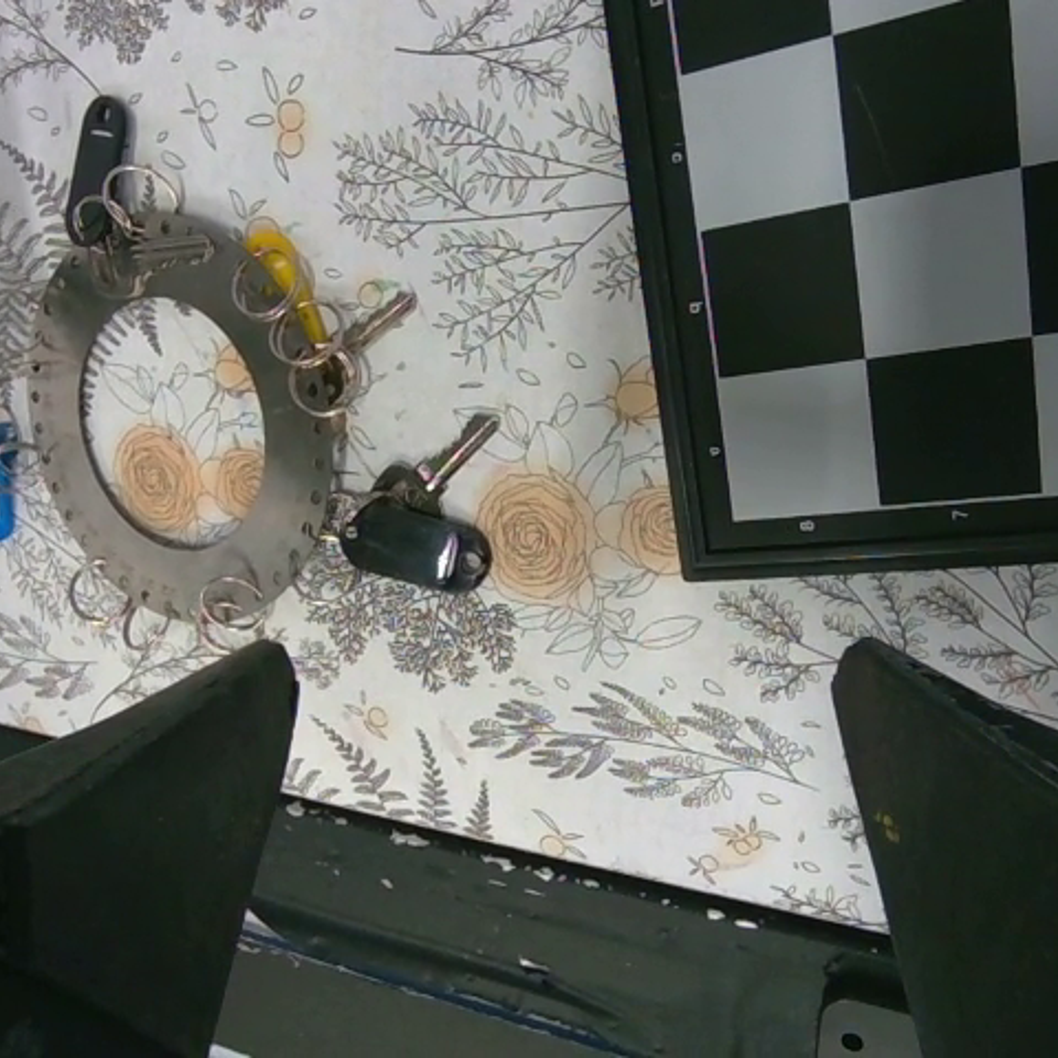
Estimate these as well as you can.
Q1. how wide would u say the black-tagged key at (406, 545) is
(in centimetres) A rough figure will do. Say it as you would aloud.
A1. Two centimetres.

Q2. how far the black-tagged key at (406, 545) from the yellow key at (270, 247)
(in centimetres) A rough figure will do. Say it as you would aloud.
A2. Ten centimetres.

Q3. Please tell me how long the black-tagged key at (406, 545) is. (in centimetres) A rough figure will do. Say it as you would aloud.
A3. Five centimetres.

